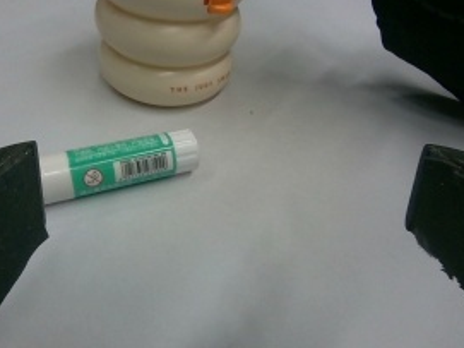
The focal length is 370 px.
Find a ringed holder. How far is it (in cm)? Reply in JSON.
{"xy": [170, 18], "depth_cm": 22.1}
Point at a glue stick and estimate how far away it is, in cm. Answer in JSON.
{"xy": [118, 165], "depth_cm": 19.5}
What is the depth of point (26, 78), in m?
0.28
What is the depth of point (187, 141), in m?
0.21
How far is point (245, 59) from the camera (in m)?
0.34
